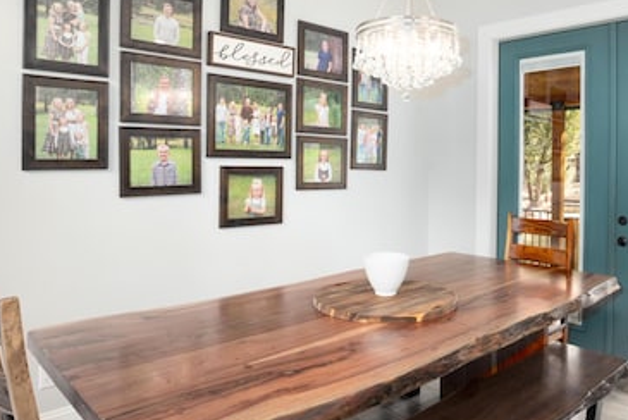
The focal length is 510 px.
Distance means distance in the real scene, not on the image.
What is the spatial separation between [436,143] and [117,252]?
247 cm

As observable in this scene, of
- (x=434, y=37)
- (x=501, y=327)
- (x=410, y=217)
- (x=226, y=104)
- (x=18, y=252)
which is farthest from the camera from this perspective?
(x=410, y=217)

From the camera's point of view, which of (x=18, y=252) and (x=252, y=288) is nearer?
(x=18, y=252)

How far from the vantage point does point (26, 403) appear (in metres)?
1.24

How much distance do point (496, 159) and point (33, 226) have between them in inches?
114

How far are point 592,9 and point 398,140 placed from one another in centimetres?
164

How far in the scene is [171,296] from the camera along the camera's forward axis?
2.92 m

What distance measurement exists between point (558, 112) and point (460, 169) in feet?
2.83

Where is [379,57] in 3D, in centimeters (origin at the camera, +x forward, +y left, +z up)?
(219, -29, 67)

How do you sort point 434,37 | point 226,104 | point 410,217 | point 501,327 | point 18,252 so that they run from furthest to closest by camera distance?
point 410,217 → point 226,104 → point 18,252 → point 434,37 → point 501,327

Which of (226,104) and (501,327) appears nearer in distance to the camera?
(501,327)

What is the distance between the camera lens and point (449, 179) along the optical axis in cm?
398

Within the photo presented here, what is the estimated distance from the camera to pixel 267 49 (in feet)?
10.3

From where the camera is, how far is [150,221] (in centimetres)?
282

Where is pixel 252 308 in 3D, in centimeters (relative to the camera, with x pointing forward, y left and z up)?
(192, 21, -34)

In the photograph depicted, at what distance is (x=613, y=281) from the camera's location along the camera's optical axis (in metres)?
2.19

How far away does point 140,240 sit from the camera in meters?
2.80

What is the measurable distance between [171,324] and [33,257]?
3.66 ft

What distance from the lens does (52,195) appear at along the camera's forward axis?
2.56 meters

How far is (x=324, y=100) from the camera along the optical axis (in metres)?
3.45

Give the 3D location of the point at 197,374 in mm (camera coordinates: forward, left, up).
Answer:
(1358, 275, -396)

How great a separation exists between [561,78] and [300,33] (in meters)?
1.80
